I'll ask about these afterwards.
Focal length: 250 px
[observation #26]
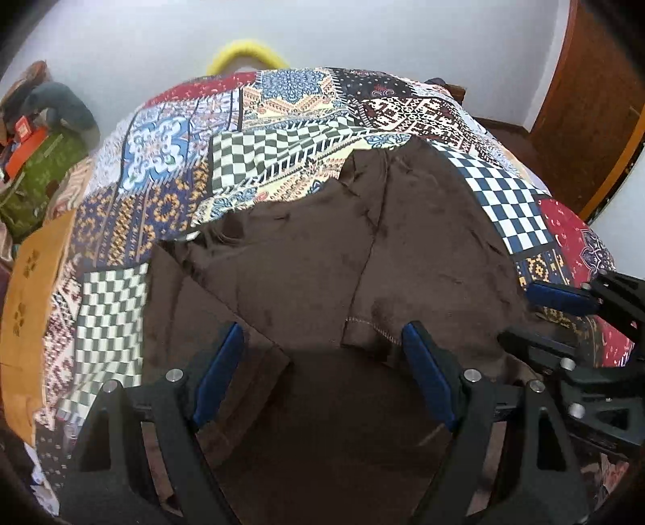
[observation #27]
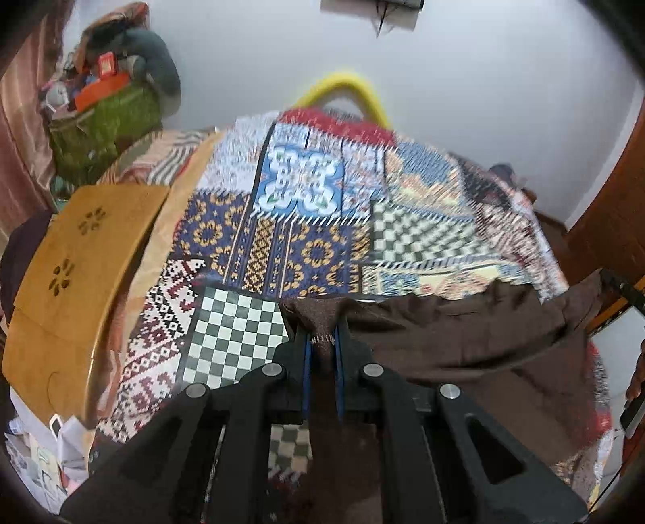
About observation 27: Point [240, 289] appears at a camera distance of 28.5 centimeters.
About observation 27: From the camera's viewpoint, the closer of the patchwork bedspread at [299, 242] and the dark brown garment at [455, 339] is the dark brown garment.
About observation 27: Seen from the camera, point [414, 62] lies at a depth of 81.2 centimeters.
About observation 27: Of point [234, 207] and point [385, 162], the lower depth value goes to point [234, 207].
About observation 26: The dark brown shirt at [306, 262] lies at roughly 15.0 centimeters from the camera.
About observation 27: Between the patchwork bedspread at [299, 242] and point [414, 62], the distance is 109.5 centimeters.
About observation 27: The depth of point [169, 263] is 28.0 centimeters.
